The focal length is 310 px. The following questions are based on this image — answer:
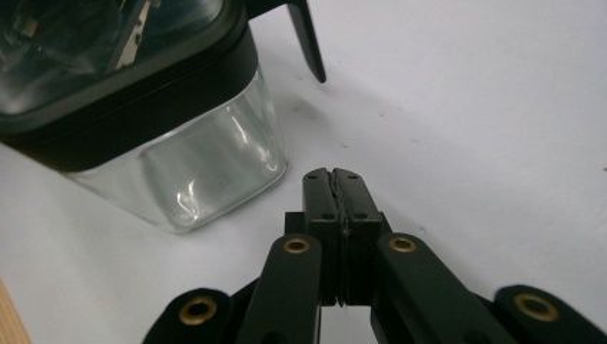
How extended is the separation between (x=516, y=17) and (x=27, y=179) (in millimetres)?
297

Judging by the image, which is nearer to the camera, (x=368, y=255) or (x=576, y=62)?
(x=368, y=255)

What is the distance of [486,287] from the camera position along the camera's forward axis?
0.404 ft

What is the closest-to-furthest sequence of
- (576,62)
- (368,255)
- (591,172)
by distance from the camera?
(368,255) < (591,172) < (576,62)

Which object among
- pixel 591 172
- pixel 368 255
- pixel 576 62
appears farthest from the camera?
pixel 576 62

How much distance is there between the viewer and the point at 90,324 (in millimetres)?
134

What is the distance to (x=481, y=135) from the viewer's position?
0.153 meters

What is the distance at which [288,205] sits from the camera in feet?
0.468

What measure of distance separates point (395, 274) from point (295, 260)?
20mm

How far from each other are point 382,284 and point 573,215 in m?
0.115

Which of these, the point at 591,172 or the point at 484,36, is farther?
the point at 484,36

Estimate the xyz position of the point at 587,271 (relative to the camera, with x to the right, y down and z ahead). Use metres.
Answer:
(0.112, 0.039, 0.122)

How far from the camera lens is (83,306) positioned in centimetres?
13.7

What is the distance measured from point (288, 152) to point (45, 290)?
0.130 m

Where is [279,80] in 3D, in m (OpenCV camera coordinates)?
(-0.014, -0.053, 0.183)

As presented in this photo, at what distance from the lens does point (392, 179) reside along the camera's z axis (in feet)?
0.484

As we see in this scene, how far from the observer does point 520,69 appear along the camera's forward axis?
0.168 metres

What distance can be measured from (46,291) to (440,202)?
0.185m

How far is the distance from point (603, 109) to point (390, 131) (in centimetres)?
10.4

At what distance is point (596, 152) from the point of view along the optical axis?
14.3cm

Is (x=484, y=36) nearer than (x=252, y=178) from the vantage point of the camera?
No

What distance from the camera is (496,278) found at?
0.407 ft

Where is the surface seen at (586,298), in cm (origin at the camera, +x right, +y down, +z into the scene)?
(10.7, 4.8, 11.8)
